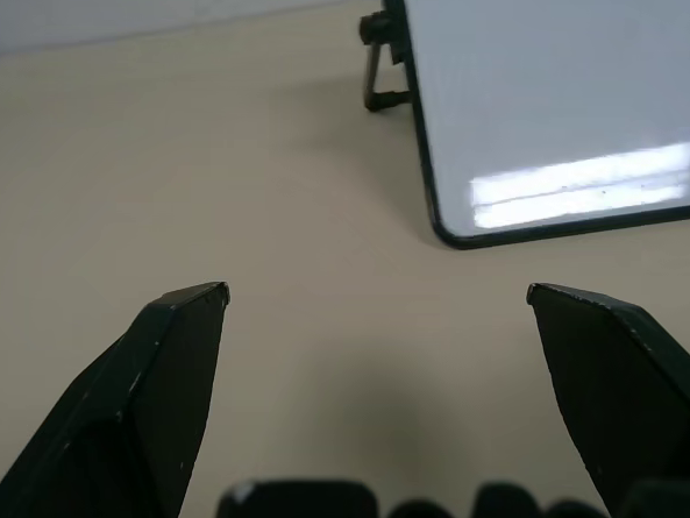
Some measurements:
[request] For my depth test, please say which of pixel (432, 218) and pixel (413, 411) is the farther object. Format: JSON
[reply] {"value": "pixel (432, 218)"}
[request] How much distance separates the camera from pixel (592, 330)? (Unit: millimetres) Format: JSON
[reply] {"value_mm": 79}
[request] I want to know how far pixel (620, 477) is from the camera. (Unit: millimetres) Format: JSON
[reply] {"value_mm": 71}
